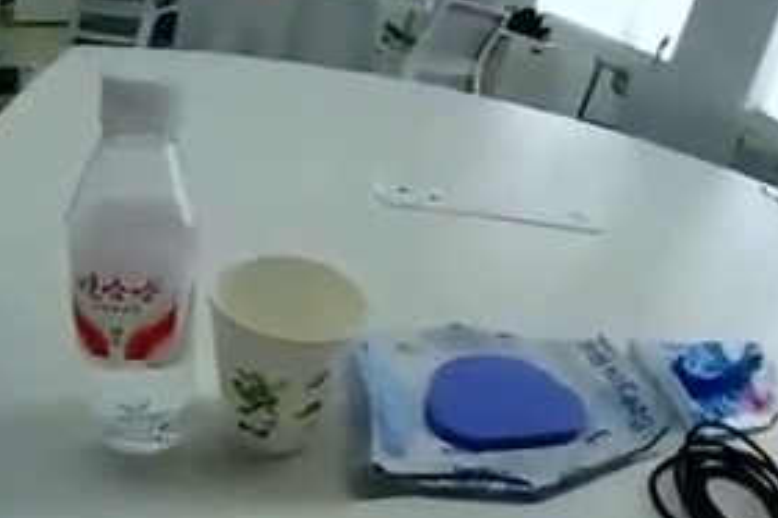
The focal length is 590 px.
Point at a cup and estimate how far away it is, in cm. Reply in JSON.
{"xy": [286, 311], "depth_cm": 28.2}
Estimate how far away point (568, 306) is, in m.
0.501
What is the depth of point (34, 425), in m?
0.244
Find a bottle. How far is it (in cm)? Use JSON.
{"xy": [131, 234], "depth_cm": 18.9}
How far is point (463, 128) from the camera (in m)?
0.889
